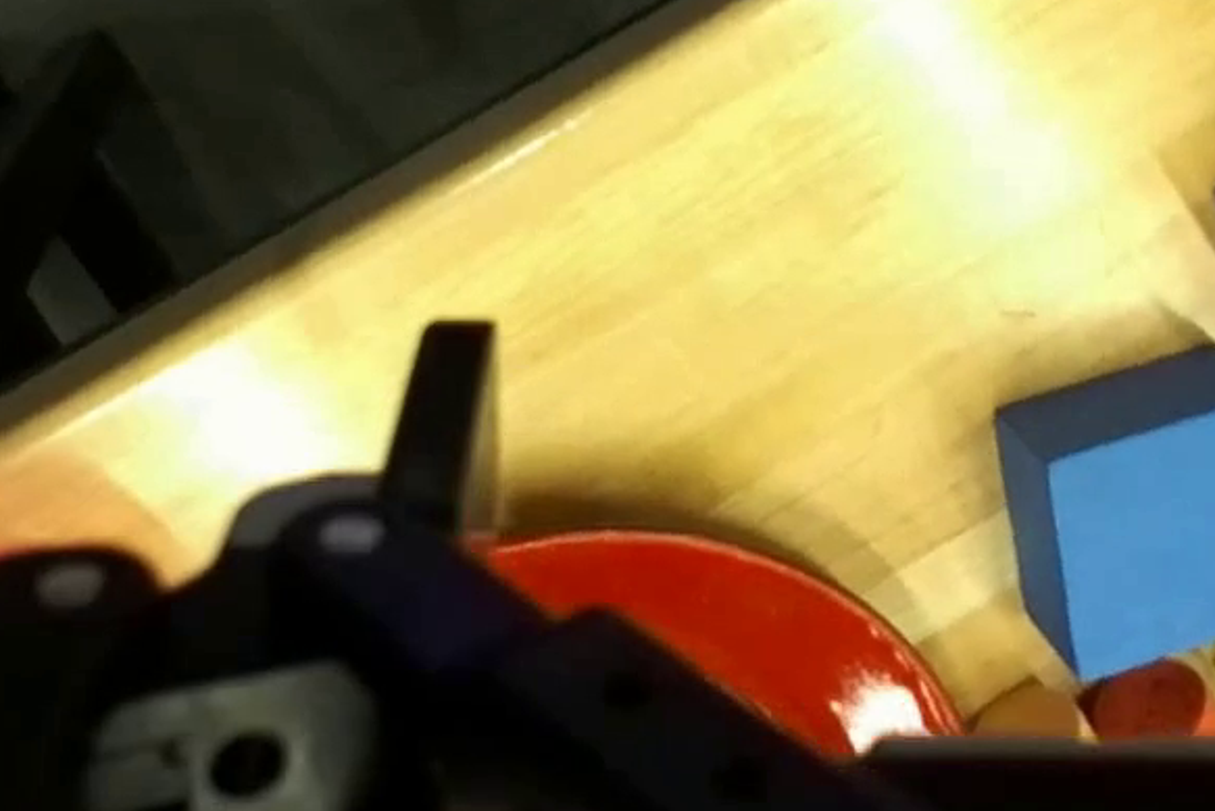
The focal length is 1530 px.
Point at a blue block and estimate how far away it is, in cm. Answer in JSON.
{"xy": [1168, 524], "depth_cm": 44.0}
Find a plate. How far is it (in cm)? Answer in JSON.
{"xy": [701, 603], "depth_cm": 44.5}
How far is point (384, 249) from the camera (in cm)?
42.4
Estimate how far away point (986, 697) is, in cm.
49.4
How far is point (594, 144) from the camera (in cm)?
42.5
